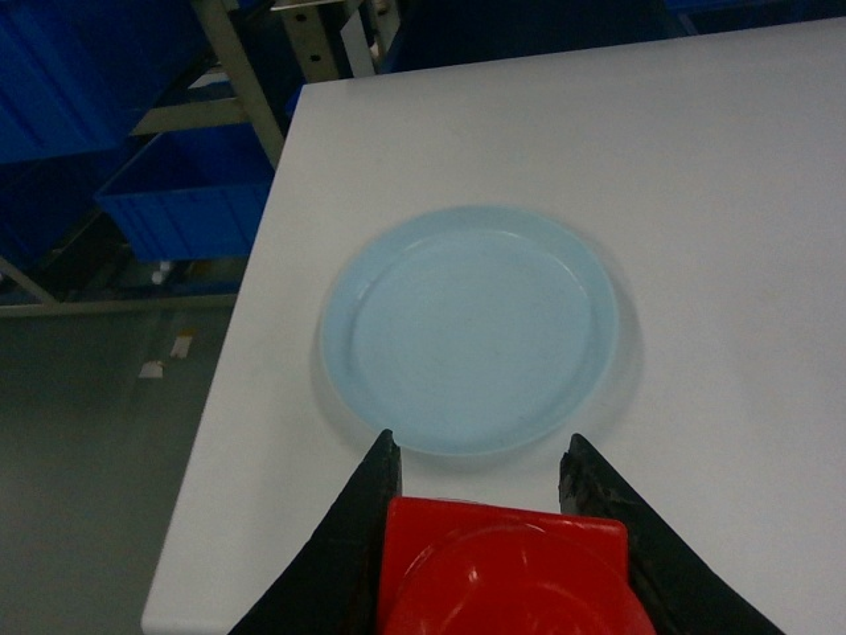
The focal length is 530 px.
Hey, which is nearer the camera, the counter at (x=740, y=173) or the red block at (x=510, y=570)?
The red block is nearer.

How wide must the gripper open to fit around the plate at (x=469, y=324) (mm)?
That'd be about 183 mm.

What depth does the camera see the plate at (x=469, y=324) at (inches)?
13.3 in from the camera.

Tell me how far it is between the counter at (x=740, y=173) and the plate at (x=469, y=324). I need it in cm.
Best guess: 23.4 cm.

